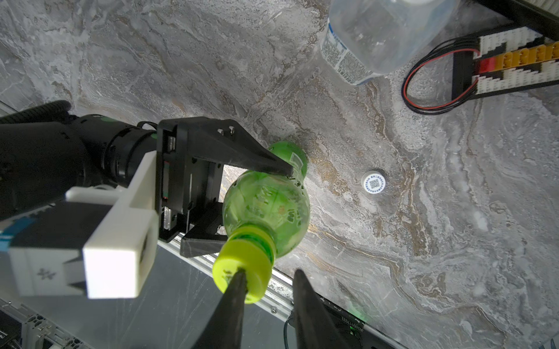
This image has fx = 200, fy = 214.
Q1. If a divider were set up midway between the green bottle near [266, 205] and the white cap near [373, 182], which compartment would the green bottle near [266, 205] end up in, from the camera's view: left or right?
A1. Left

Q2. If the gripper was sweeping leftward in the camera view to line up with the white cap near [373, 182] and stopped now, which describes its error, stopped short or overshot?
A2. Overshot

Q3. Counting pixel rows from the top of the image, which of the white cap near [373, 182] or the yellow cap near [241, 255] has the higher row index?
A3. The yellow cap

Q4. Looking from the bottom of the picture upward, is the yellow cap near [241, 255] seen later than the white cap near [373, 182]?
A4. No

Q5. Does reaching the white cap near [373, 182] with the camera take a longer move than reaching the green bottle near [266, 205]?
A5. Yes

